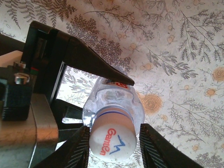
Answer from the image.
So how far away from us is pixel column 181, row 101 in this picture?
Roughly 27.5 cm from the viewpoint.
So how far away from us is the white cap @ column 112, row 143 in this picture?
Roughly 8.9 cm from the viewpoint.
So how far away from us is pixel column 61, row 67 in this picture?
Roughly 12.1 cm from the viewpoint.
